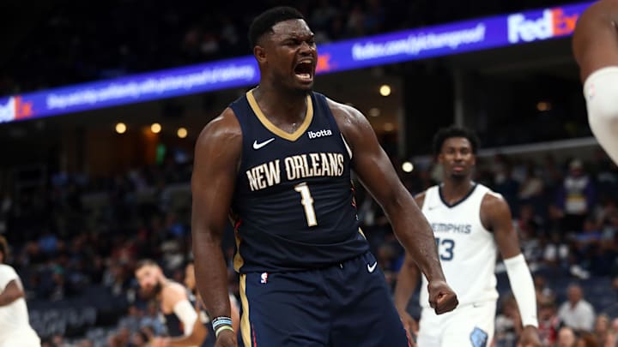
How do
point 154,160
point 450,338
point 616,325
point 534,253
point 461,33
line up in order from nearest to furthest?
point 450,338, point 616,325, point 534,253, point 461,33, point 154,160

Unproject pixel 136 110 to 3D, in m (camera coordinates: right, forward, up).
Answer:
(-4.48, 25.78, 1.65)

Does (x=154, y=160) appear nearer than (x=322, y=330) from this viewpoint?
No

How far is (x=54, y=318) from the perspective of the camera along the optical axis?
59.3 ft

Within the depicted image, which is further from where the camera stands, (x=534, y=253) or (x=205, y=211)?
(x=534, y=253)

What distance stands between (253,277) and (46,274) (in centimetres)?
1754

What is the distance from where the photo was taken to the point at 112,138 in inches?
1142

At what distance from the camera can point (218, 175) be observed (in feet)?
13.6

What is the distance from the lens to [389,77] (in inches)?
872

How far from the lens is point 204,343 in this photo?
840 cm

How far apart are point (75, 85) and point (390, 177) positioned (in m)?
19.3

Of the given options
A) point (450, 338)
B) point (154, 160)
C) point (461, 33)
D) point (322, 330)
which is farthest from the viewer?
point (154, 160)

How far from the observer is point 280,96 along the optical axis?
4.28 m

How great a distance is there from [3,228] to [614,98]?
81.7 ft

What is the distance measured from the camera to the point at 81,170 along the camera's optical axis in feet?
94.6

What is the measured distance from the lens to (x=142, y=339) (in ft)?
44.5

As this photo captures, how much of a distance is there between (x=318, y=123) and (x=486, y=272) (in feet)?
8.33

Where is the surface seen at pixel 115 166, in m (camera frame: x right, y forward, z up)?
(-5.72, 29.28, 0.20)

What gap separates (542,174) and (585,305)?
5.47 metres

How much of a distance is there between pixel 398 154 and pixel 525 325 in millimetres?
14783

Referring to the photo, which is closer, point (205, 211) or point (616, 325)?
point (205, 211)

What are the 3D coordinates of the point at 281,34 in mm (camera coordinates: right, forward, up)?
(-118, 4191, 588)

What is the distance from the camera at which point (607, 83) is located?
241 centimetres
